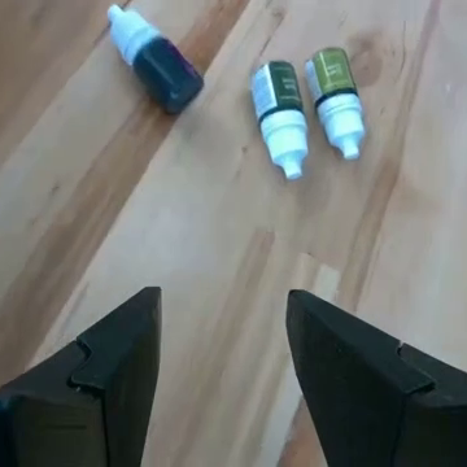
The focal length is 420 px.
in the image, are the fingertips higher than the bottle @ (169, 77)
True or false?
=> false
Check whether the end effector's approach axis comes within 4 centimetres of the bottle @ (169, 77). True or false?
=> false
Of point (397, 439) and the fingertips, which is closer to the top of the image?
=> the fingertips
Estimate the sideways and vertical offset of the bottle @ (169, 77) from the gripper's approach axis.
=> 2.0 centimetres to the left and 5.8 centimetres up
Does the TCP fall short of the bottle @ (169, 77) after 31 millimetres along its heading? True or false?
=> true
